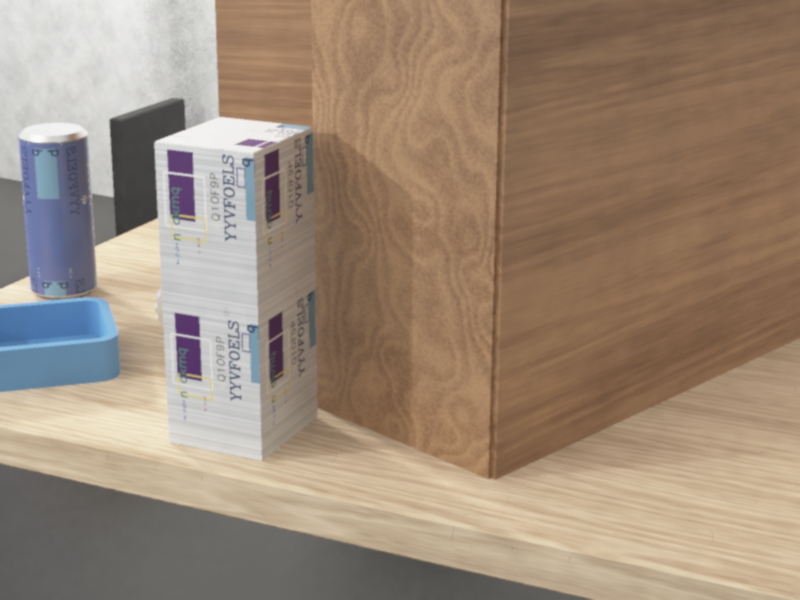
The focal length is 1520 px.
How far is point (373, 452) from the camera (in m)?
0.94
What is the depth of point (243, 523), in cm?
262.7
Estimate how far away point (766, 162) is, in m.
1.04
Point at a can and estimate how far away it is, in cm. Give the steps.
Pixel: (58, 210)
Edge pixels: (24, 213), (92, 208)
Size in pixels = sqrt((92 - 24)^2 + (213 - 208)^2) = 68 px
True size: about 5.2 cm
Distance from the camera = focal length * true size / size in pixels = 1520 * 5.2 / 68 = 116.2 cm
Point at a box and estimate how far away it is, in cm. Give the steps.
Pixel: (238, 284)
Edge pixels: (233, 119), (238, 456)
Size in pixels = sqrt((238 - 233)^2 + (456 - 119)^2) = 337 px
True size: about 20.7 cm
Distance from the camera = focal length * true size / size in pixels = 1520 * 20.7 / 337 = 93.4 cm
